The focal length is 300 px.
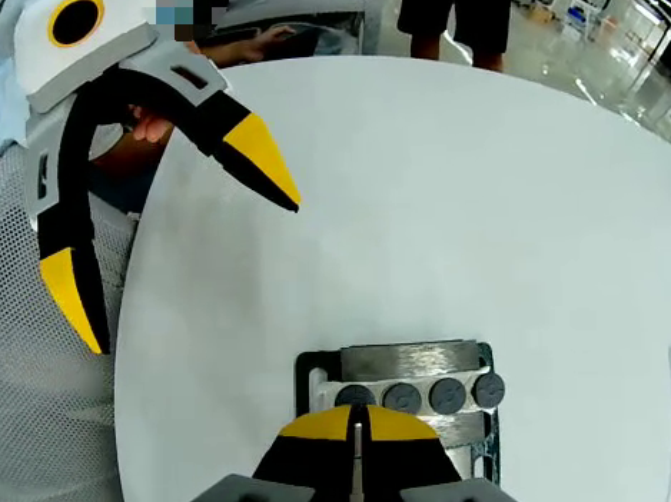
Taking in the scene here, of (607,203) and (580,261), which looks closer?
(580,261)

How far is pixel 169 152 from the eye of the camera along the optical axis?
11.17 inches

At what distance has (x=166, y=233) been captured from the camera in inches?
9.37

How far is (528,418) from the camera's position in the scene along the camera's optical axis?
0.167m

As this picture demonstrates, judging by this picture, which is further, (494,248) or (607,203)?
(607,203)

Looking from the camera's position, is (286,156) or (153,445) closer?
(153,445)

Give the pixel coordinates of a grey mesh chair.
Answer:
[12, 366]

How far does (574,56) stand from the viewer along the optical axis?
6.710ft

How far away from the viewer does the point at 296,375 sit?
185 millimetres

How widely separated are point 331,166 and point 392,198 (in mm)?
63

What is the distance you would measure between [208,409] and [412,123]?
1.055 ft

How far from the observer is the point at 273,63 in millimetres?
356

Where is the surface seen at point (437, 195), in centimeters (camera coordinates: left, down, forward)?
(-8.9, -5.0, 25.3)

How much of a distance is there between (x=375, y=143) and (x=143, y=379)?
29.1cm

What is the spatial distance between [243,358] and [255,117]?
0.502ft

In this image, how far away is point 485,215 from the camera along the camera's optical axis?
24.4cm

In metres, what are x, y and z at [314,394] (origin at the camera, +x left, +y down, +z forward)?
(0.015, 0.093, 0.181)

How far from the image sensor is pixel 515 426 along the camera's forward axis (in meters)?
0.165
